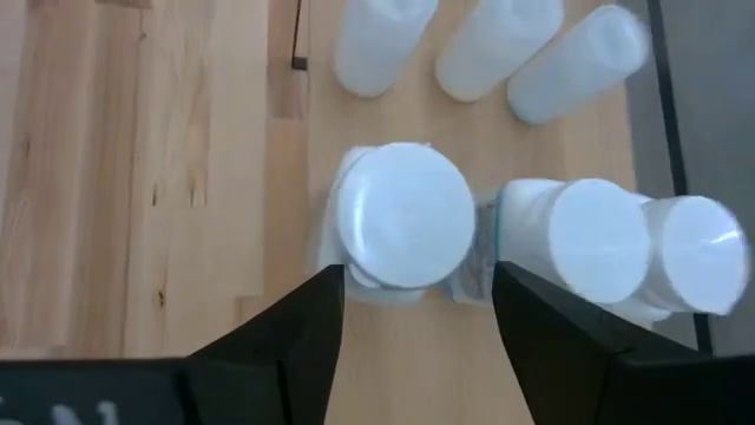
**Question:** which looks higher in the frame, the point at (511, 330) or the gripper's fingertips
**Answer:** In the frame, the gripper's fingertips appear higher than the point at (511, 330).

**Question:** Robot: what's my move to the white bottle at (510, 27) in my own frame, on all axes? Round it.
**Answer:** It's 4 cm right, 7 cm up and 8 cm forward.

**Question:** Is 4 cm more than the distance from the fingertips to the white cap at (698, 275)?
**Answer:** No

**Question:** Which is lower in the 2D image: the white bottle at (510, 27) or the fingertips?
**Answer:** The fingertips are lower in the 2D image.

